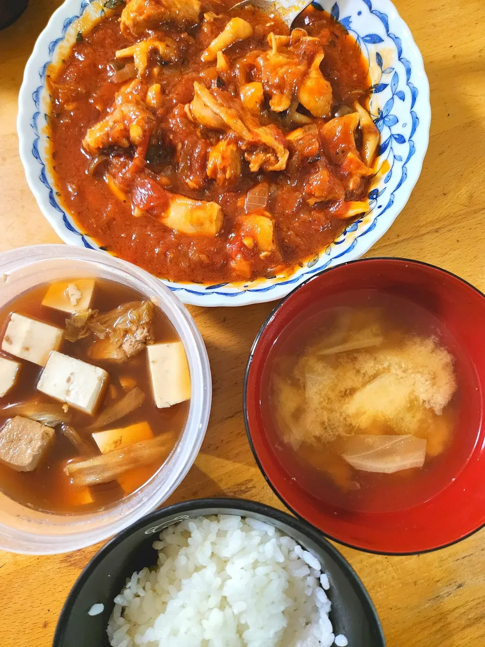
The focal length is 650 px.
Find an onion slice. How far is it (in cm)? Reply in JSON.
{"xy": [118, 461], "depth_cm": 27.6}
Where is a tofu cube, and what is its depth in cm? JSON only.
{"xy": [73, 381], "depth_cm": 27.6}
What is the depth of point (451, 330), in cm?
28.9
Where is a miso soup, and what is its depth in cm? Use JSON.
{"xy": [371, 403], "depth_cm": 28.5}
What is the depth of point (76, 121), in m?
0.320
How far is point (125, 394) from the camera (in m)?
0.280
